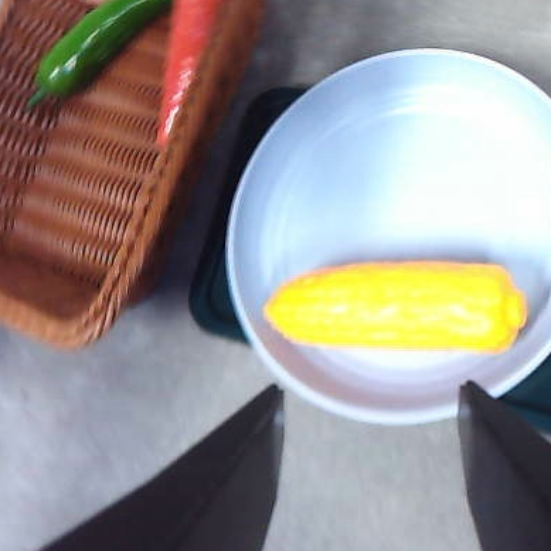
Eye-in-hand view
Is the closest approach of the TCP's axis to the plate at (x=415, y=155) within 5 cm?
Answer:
yes
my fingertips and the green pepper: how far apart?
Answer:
38.9 cm, roughly.
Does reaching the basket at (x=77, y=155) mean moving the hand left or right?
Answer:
Left for the basket.
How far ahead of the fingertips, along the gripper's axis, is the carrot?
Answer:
Approx. 29.2 cm.
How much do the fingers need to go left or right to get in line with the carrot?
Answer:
For the carrot: 10.1 cm to the left.
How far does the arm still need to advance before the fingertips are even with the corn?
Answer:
16.6 cm along the approach axis.
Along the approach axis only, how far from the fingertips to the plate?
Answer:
25.4 cm along the approach axis.
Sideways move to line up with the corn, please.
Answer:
1.2 cm to the right, approximately.
